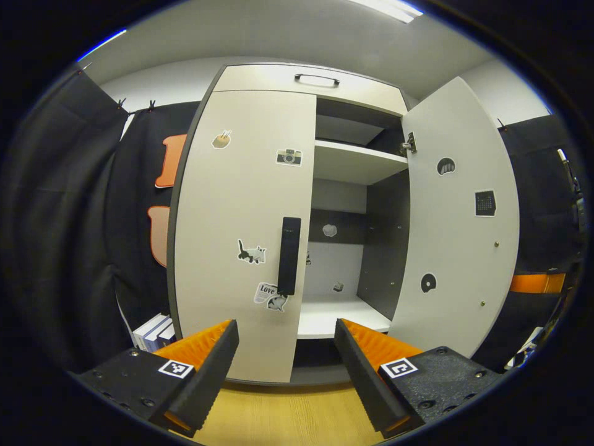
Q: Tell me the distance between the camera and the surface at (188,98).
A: Around 80.8 cm
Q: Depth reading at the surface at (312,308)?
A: Around 55.0 cm
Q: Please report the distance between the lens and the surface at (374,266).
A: Around 58.7 cm
